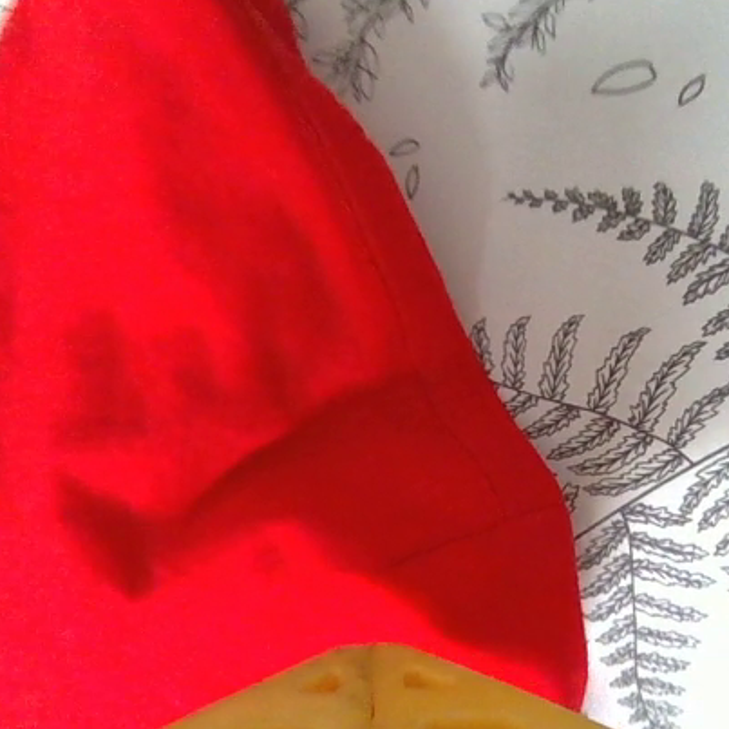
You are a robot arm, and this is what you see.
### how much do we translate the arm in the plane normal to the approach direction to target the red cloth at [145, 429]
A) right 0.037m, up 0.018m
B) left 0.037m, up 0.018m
B) left 0.037m, up 0.018m

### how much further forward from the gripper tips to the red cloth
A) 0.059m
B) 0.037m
B) 0.037m

